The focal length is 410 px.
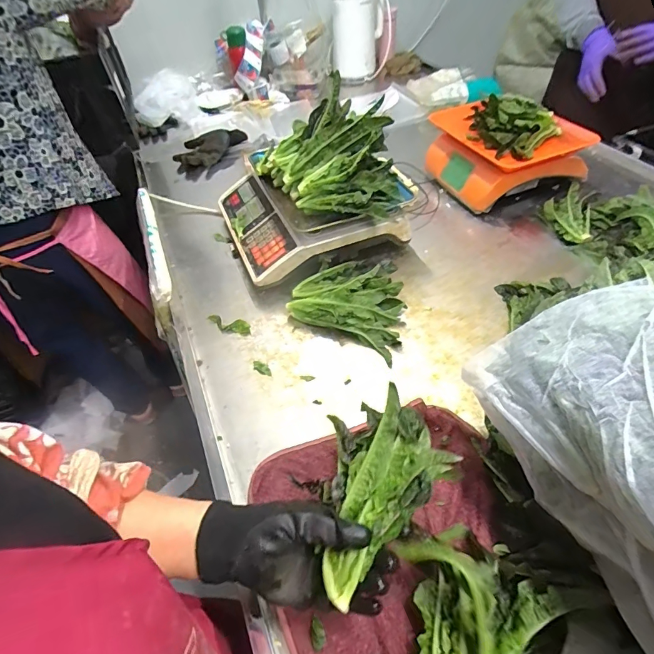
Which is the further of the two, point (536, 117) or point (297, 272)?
point (536, 117)

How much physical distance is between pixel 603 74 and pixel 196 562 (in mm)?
1237

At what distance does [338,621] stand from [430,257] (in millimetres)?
606

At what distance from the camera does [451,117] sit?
0.916 meters

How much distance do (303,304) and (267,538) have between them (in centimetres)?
40.6

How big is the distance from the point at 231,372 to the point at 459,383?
1.138 feet

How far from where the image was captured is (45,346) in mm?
1027

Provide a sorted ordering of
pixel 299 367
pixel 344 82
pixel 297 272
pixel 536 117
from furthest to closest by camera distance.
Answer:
pixel 344 82, pixel 536 117, pixel 297 272, pixel 299 367

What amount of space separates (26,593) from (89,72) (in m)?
1.003

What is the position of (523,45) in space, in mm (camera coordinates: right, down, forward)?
(761, -1088, 1586)

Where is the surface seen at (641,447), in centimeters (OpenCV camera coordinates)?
(22.7, 8.7, 29.6)

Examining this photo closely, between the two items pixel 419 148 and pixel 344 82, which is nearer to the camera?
pixel 419 148

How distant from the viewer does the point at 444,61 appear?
5.258 feet

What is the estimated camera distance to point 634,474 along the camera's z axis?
11.45 inches

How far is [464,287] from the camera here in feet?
2.390

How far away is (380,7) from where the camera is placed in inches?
51.72

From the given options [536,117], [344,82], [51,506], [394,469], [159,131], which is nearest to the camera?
[51,506]

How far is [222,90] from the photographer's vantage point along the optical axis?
4.469ft

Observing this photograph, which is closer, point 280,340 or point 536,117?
point 280,340

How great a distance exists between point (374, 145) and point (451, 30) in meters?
1.195

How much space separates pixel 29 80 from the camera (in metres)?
0.726

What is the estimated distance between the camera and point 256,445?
0.557m

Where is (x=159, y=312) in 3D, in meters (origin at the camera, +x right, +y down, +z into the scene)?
(-0.299, -0.026, 0.731)
